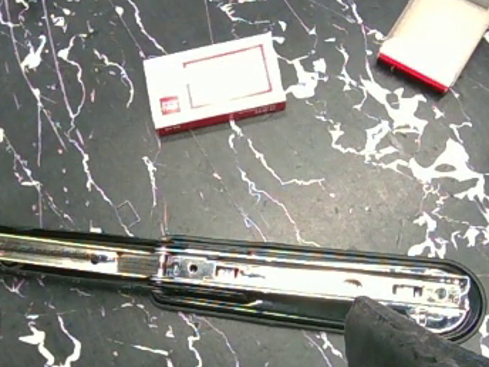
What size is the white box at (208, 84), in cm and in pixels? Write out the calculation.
Real size ~ 6.8 cm
Edges: (149, 97), (279, 70)
Size in the image = sqrt((279 - 149)**2 + (97 - 70)**2) = 133 px
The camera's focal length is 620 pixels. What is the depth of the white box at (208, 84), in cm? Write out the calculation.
Depth = focal length * real size / size in the image = 620 * 6.8 / 133 = 31.7 cm
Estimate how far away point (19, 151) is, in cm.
33.9
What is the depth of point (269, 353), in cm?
29.9
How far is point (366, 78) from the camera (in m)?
0.316
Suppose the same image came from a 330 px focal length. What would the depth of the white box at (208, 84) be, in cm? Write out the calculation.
Depth = focal length * real size / size in the image = 330 * 6.8 / 133 = 16.9 cm
